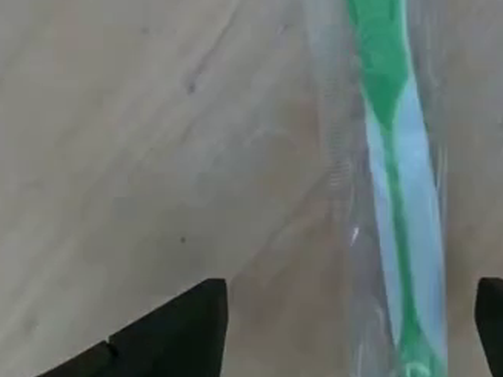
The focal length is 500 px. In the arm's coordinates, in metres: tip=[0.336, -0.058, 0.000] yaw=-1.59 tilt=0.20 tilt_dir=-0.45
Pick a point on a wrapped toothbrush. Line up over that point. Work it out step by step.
Wrapped toothbrush: pixel (400, 236)
Spot straight below the gripper: (343, 282)
Gap right in the image ≈ 0.014 m
Gap up in the image ≈ 0.011 m
Image right, in the arm's axes = (cos(yaw), sin(yaw)) = (cos(-1.59), sin(-1.59)) = (-0.019, -1.000)
Image up, in the arm's axes = (-sin(yaw), cos(yaw)) = (1.000, -0.019)
Move = gap right · image right + gap up · image up = 0.014 · (-0.019, -1.000) + 0.011 · (1.000, -0.019) = (0.011, -0.014) m
Target = tip + move = (0.336, -0.058) + (0.011, -0.014) = (0.347, -0.072) m
Distance to move = √(0.011² + (-0.014)²) = 0.018 m
Lined up already (within 0.02 m)? 0.018 < 0.02, so yes
